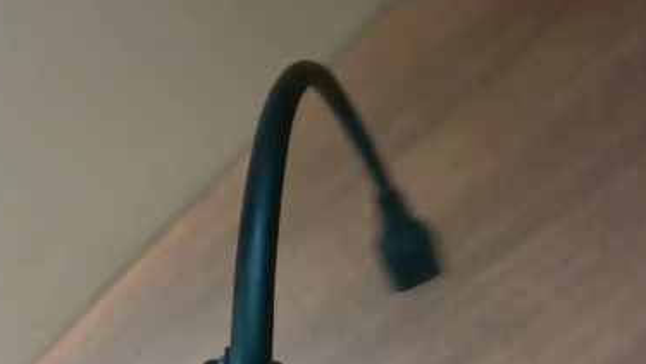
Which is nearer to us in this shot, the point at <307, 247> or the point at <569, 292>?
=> The point at <569, 292>
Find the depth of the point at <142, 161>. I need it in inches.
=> Approx. 20.1 inches
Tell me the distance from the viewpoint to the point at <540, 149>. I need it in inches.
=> Approx. 16.7 inches
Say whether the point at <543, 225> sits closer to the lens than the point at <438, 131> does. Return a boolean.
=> True
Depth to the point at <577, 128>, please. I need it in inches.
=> Approx. 16.4 inches
